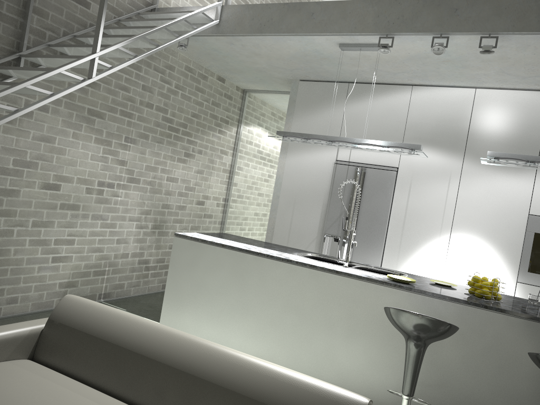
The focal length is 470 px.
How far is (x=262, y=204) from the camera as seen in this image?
684 centimetres

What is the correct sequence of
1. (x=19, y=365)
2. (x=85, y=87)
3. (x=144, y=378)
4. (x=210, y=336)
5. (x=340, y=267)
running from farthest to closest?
(x=85, y=87) → (x=210, y=336) → (x=340, y=267) → (x=19, y=365) → (x=144, y=378)

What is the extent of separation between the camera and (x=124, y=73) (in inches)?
195

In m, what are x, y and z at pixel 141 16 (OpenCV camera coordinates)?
(-1.39, -2.01, 5.04)

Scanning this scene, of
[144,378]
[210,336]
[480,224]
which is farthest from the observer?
[480,224]

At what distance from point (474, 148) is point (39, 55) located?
14.0 ft

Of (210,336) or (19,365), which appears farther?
(210,336)

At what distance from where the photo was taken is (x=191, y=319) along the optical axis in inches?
166

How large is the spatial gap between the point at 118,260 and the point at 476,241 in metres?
3.93

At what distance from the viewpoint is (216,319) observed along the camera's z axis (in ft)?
13.4

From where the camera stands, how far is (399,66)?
4797 millimetres

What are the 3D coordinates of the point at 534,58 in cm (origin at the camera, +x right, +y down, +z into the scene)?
(226, -123, 399)

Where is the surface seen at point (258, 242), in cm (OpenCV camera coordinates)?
(-12, 41, 476)

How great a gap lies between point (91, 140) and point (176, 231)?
187cm

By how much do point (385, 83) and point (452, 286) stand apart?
2724 mm

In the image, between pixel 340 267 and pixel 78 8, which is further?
pixel 78 8

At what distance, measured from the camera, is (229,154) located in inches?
277

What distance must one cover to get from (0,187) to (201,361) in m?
2.78

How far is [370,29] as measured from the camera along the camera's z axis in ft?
13.3

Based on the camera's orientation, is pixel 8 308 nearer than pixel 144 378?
No

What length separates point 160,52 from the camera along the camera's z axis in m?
5.39

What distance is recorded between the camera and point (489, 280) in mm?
4872

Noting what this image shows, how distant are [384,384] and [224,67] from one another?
4278 millimetres
